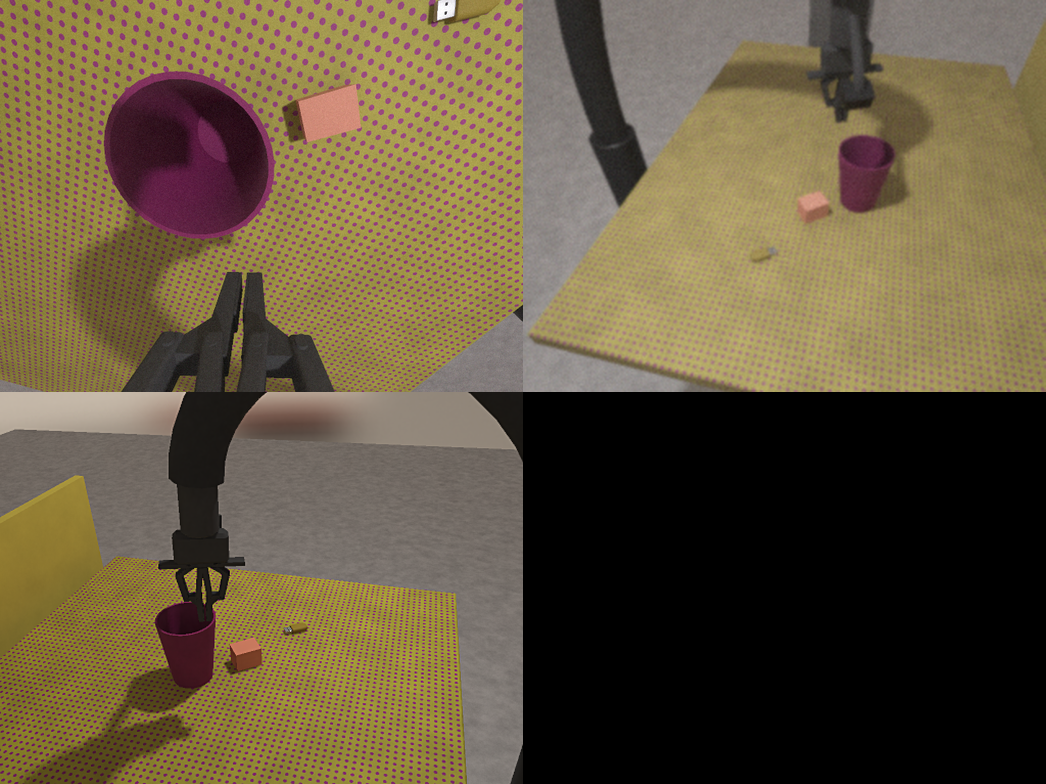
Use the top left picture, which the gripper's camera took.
### How far is the block at pixel <329, 112> from where the picture was taken (mm)? Just the number.
176

### Give the depth of the plug at pixel <461, 9> relative to the camera. Use mm. Just the number.
163

### please estimate depth for the spot at <291, 291>
Use mm. Just the number.
296

### Which is at less depth: the spot at <509, 74> or the spot at <485, 166>?
spot at <509, 74>

### please estimate depth for the cup at pixel <188, 155>
Use mm. Just the number.
197

### is the spot at <157, 289> behind the spot at <335, 209> depth-wise
(Y/N)
Y

### What's the depth to the spot at <256, 28> (mm)? Just the number.
184

### How far does the camera sit from the spot at <42, 307> (mm)? Just the number.
339

